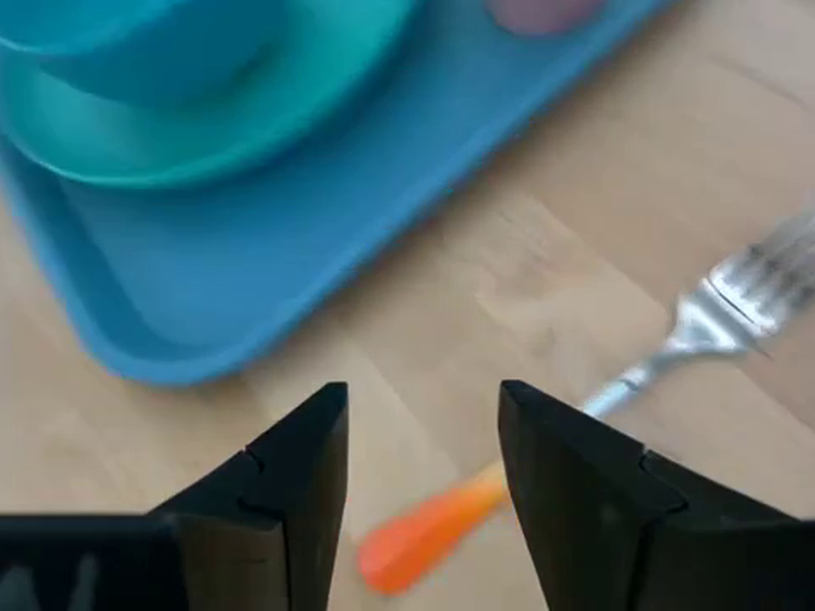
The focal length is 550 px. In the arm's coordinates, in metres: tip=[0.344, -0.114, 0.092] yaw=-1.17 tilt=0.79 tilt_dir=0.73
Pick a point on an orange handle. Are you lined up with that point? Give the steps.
Orange handle: pixel (416, 530)
Spot straight below the gripper: (484, 458)
Error right in the picture ~ -0.024 m
Error up in the picture ~ -0.024 m
Picture right, in the arm's axes = (cos(yaw), sin(yaw)) = (cos(-1.17), sin(-1.17)) = (0.390, -0.921)
Picture up, in the arm's axes = (-sin(yaw), cos(yaw)) = (0.921, 0.390)
Move = error right * picture right + error up * picture up = -0.024 * (0.390, -0.921) + (-0.024) * (0.921, 0.390) = (-0.031, 0.013) m
New position = tip + move = (0.344, -0.114) + (-0.031, 0.013) = (0.313, -0.101) m
Distance to move = sqrt((-0.031)**2 + 0.013**2) = 0.034 m
Lined up (within 0.02 m)? 0.034 >= 0.02, so no
